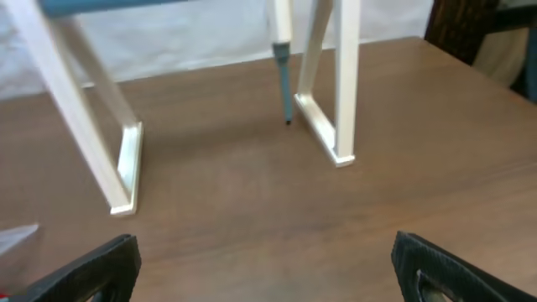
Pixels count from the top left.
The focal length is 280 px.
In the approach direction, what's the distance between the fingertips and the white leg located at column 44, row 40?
roughly 6.6 inches
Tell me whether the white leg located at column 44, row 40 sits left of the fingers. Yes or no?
yes
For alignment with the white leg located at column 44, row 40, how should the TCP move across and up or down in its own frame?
left: 7.5 inches, then up: 1.9 inches
